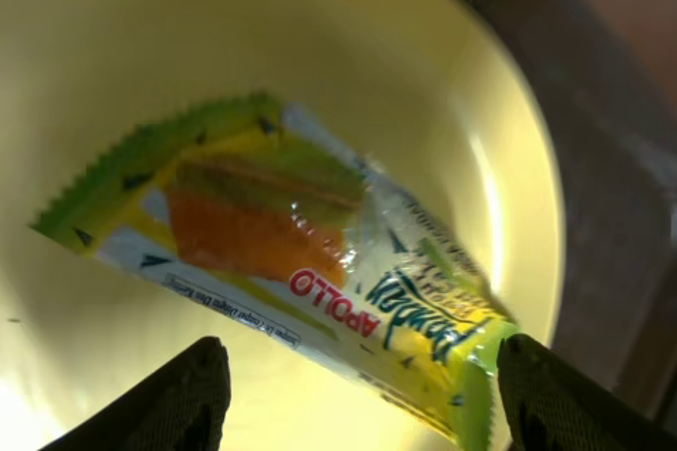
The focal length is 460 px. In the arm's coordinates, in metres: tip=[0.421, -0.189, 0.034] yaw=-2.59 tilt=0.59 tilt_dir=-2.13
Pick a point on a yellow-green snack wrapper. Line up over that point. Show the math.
Yellow-green snack wrapper: at (316, 268)
Spot straight below the gripper: (305, 312)
Error right in the picture ≈ 0.004 m
Error up in the picture ≈ 0.010 m
Picture right, in the arm's axes = (cos(yaw), sin(yaw)) = (cos(-2.59), sin(-2.59)) = (-0.852, -0.524)
Picture up, in the arm's axes = (-sin(yaw), cos(yaw)) = (0.524, -0.852)
Move = error right × picture right + error up × picture up = 0.004 × (-0.852, -0.524) + 0.010 × (0.524, -0.852) = (0.002, -0.011) m
Target = tip + move = (0.421, -0.189) + (0.002, -0.011) = (0.423, -0.200) m
Length of the move = √(0.002² + (-0.011)²) = 0.011 m
Lined up to begin with (within 0.02 m)? 0.011 < 0.02, so yes
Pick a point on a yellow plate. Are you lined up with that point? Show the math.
Yellow plate: at (48, 85)
Spot straight below the gripper: (305, 312)
Error right in the picture ≈ -0.049 m
Error up in the picture ≈ 0.055 m
Picture right, in the arm's axes = (cos(yaw), sin(yaw)) = (cos(-2.59), sin(-2.59)) = (-0.852, -0.524)
Picture up, in the arm's axes = (-sin(yaw), cos(yaw)) = (0.524, -0.852)
Move = error right × picture right + error up × picture up = -0.049 × (-0.852, -0.524) + 0.055 × (0.524, -0.852) = (0.071, -0.021) m
Target = tip + move = (0.421, -0.189) + (0.071, -0.021) = (0.492, -0.210) m
Length of the move = √(0.071² + (-0.021)²) = 0.074 m
Lined up (within 0.02 m)? 0.074 ≥ 0.02, so no
